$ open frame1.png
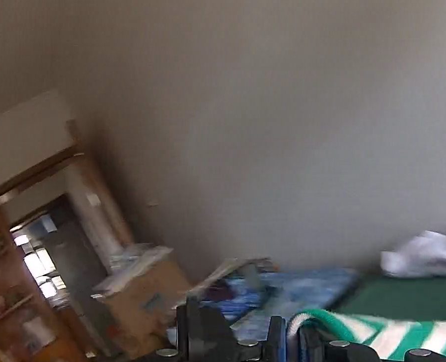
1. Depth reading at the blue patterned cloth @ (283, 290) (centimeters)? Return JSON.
{"result_cm": 104.3}
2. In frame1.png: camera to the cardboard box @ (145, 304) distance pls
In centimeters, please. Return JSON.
{"result_cm": 146.0}
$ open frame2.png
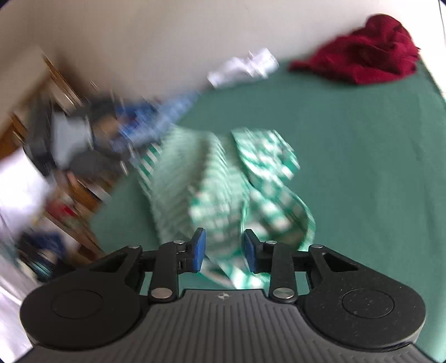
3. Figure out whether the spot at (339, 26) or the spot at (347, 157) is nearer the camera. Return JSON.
{"result": "spot at (347, 157)"}
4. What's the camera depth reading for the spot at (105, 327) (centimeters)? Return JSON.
{"result_cm": 3.8}
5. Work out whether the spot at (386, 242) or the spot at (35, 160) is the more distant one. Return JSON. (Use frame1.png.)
{"result": "spot at (35, 160)"}
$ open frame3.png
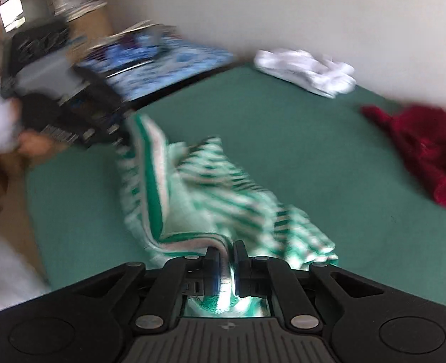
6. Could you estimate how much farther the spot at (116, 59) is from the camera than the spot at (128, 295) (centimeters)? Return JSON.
{"result_cm": 84.5}
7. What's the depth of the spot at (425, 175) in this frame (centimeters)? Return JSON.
{"result_cm": 35.3}
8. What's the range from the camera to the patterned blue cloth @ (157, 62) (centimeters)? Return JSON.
{"result_cm": 85.9}
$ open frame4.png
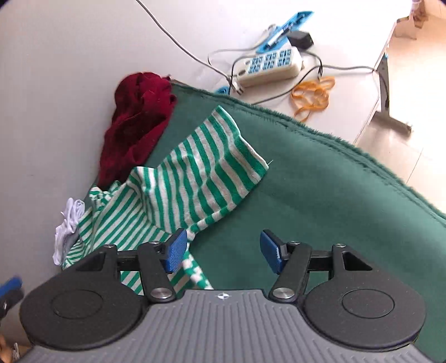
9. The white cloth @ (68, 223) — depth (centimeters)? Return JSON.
{"result_cm": 50.1}
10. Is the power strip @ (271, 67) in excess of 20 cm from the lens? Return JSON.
{"result": true}
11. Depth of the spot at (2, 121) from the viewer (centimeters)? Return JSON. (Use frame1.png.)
{"result_cm": 286.7}
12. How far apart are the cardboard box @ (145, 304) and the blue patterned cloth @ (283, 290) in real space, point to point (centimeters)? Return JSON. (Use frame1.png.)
{"result_cm": 68.0}
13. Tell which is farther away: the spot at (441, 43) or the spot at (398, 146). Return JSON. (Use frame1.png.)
{"result": "spot at (398, 146)"}
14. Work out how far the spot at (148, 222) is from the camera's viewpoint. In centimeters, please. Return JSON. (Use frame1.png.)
{"result_cm": 223.3}
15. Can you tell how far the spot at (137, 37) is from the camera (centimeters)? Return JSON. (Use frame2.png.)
{"result_cm": 84.3}
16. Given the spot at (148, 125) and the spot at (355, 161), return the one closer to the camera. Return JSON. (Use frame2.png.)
{"result": "spot at (355, 161)"}
